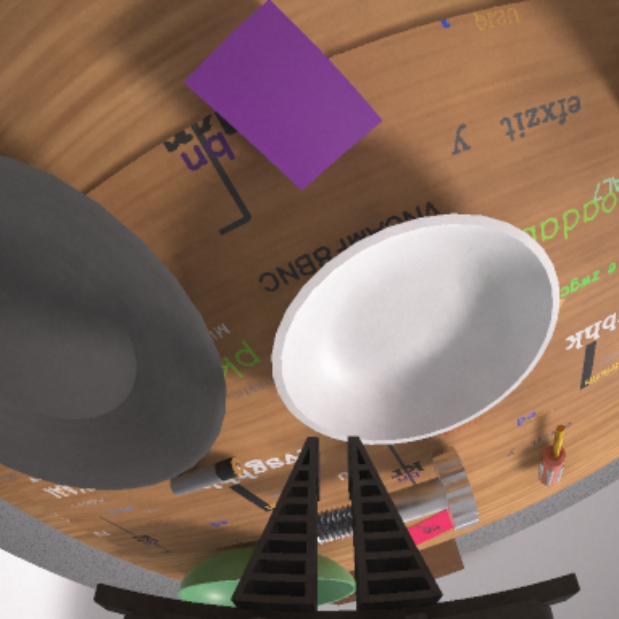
What distance is the block @ x=284, y=95 from the robot's fingertips?
=> 10.3 cm
I'm aiming for the screwdriver @ x=553, y=460: left or right from here?
=> Right
how far is the bowl @ x=234, y=568 in front of gripper along the direction its pointing
=> 2.0 cm
Say whether the bolt @ x=418, y=500 is less than 23 cm from the pincer tips. Reply YES or NO.
=> YES
How far is the battery @ x=207, y=476 from the end effector fingertips?
=> 9.6 cm
